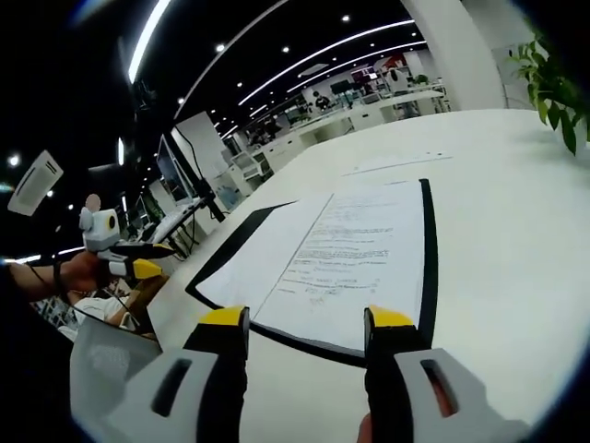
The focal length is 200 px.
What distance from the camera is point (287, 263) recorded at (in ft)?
0.96

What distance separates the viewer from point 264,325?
20.8 cm

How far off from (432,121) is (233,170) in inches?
132.92

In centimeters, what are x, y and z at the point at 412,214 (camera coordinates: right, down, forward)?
(15.5, -1.6, 24.3)

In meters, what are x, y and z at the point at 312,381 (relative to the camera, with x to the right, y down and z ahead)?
(0.009, 0.142, 0.137)

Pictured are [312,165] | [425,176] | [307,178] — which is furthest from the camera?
[312,165]

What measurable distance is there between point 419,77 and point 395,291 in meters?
5.93

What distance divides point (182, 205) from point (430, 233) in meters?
0.74

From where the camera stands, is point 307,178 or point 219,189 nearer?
point 307,178

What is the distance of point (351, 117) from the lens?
2043 mm

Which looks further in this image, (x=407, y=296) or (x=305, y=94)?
(x=305, y=94)

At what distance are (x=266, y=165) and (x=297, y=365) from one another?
3.38 m

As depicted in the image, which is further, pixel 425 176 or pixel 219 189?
pixel 219 189

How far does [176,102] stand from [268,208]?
437.9 cm

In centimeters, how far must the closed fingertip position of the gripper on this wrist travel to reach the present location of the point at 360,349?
6.4

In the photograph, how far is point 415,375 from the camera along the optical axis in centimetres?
4.3

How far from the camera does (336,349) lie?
152 mm

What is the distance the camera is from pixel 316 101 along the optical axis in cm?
491.7

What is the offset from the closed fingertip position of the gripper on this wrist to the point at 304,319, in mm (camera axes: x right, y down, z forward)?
(-1, 38, 66)

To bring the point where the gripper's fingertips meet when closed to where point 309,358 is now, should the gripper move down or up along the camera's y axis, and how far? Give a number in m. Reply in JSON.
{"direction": "down", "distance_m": 0.068}

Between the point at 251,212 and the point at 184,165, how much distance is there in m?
0.35

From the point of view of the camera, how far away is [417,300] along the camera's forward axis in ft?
0.47

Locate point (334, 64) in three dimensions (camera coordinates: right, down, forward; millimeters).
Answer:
(1036, -5223, 4635)

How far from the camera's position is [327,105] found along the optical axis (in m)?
4.95

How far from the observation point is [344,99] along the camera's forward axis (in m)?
4.77

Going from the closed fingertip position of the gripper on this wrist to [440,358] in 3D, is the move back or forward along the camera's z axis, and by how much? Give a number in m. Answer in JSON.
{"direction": "back", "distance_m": 0.080}

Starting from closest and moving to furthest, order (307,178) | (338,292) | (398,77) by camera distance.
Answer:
(338,292), (307,178), (398,77)
